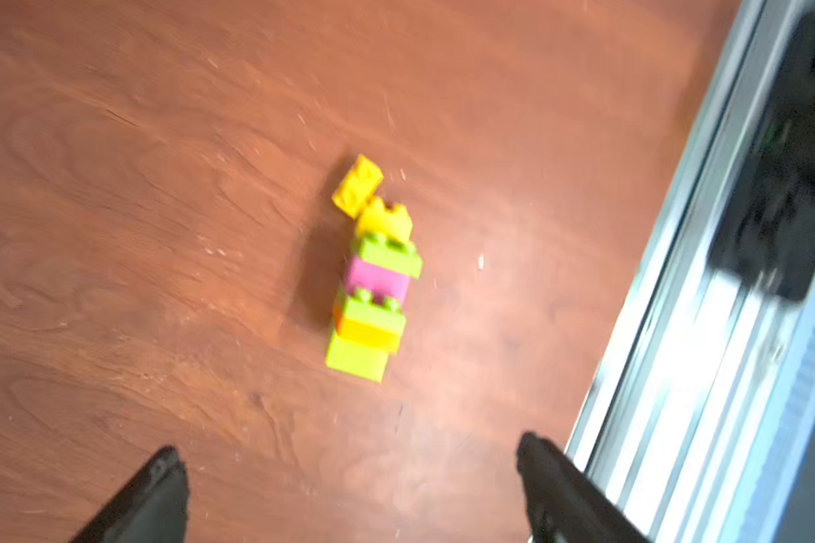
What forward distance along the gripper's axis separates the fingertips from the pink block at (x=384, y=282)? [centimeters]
14.7 centimeters

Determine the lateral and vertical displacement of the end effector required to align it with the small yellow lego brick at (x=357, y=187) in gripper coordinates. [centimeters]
left 0.1 centimeters; down 3.1 centimeters

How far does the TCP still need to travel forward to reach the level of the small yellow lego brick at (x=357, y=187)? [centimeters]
19.9 centimeters

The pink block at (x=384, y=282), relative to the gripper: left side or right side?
right

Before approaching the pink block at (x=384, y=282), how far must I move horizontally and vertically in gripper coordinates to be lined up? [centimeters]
right 1.5 centimeters; down 6.4 centimeters

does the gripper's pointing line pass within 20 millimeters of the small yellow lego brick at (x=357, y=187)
no

